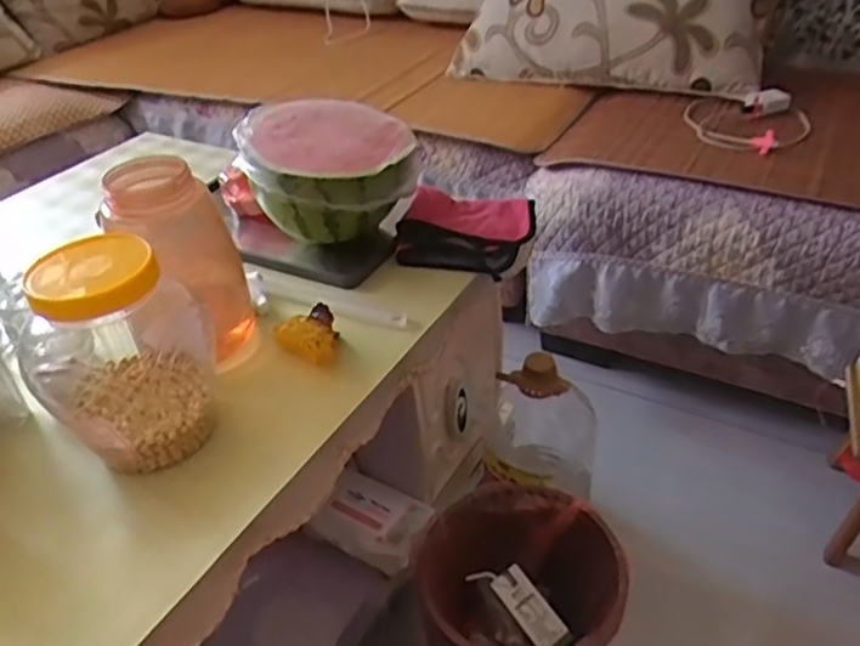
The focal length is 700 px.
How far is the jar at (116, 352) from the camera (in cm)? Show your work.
Endpoints: (122, 232), (122, 473)
Physical span ≈ 21.2 cm
Span in pixels = 473 - 232 = 241 px
Distance from the camera = focal length * physical span / span in pixels = 700 * 21.2 / 241 = 61.6 cm
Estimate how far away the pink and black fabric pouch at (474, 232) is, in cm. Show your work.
Endpoints: (395, 225), (532, 243)
Physical span ≈ 17.5 cm
Span in pixels = sqrt((532 - 395)^2 + (243 - 225)^2) = 138 px
Distance from the camera = focal length * physical span / span in pixels = 700 * 17.5 / 138 = 88.8 cm
